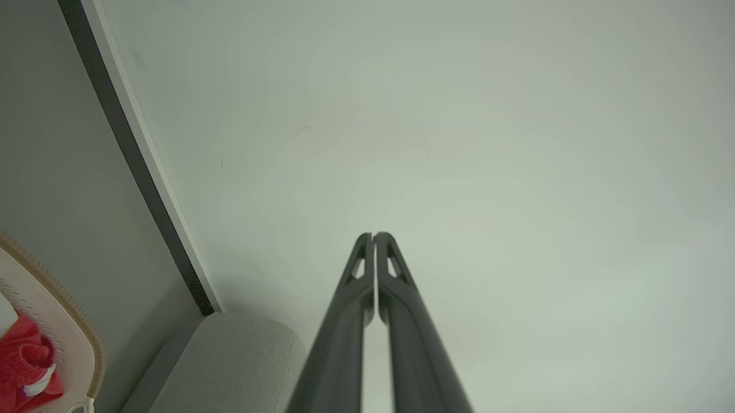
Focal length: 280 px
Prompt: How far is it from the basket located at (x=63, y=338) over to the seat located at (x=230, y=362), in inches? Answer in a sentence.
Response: The basket located at (x=63, y=338) and the seat located at (x=230, y=362) sit about 11.7 inches from each other.

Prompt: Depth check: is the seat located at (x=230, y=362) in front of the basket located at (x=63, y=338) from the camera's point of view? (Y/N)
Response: N

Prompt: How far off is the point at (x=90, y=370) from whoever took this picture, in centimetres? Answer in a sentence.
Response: In this image, the depth of the point at (x=90, y=370) is roughly 35.0 centimetres.

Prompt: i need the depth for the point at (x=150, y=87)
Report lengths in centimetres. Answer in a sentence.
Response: The distance from the camera to the point at (x=150, y=87) is 49.0 centimetres.

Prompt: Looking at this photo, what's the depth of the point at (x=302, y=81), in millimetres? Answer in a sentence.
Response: The distance from the camera to the point at (x=302, y=81) is 485 millimetres.

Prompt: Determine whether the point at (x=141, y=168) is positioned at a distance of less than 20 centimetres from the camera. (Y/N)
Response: N

